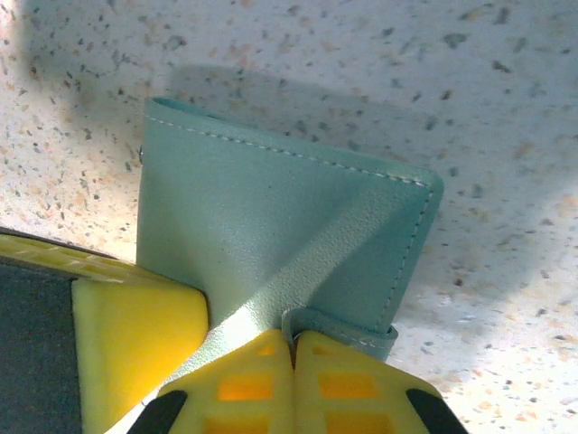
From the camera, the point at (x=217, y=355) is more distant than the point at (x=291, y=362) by 0.040m.
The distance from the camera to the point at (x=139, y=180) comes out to 0.115m.
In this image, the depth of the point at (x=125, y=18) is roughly 0.098m.
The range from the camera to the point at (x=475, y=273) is 0.095m.
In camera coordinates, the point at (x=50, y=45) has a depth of 0.108m.
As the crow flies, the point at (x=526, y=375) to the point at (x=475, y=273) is 0.035m.
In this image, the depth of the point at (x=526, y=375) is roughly 0.100m.
